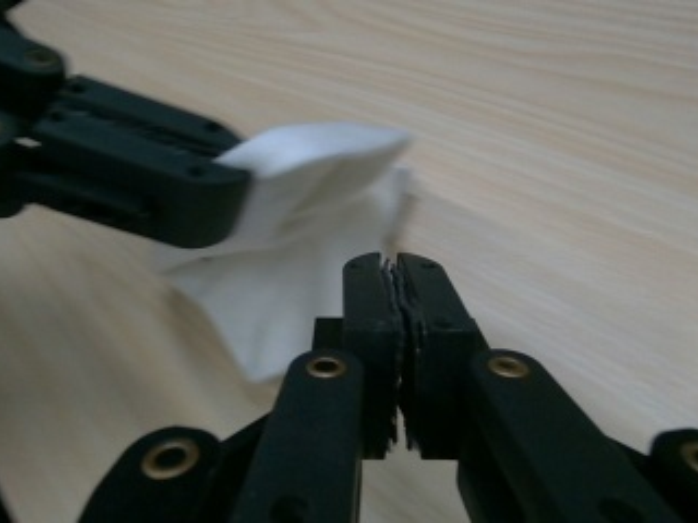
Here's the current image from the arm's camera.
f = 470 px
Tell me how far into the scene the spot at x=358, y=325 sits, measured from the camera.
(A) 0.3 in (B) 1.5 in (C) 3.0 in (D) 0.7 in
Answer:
(C)
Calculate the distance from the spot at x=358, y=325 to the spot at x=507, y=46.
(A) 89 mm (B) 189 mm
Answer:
(B)
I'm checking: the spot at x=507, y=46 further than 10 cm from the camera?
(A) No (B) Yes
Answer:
(B)
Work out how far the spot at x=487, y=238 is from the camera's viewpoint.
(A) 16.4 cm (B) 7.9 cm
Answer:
(A)
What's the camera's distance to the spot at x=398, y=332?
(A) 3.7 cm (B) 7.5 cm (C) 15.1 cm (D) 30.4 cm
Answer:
(B)
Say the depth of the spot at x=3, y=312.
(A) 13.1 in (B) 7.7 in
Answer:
(B)
